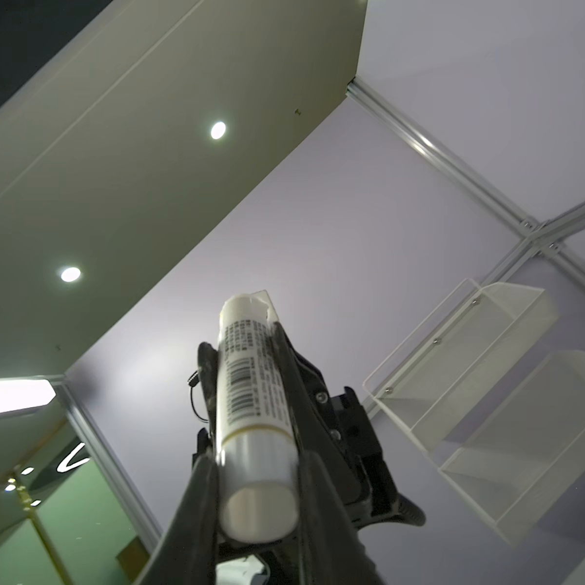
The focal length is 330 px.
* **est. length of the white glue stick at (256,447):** 3.5 inches
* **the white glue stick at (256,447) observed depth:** 3.4 inches
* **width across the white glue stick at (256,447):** 0.9 inches
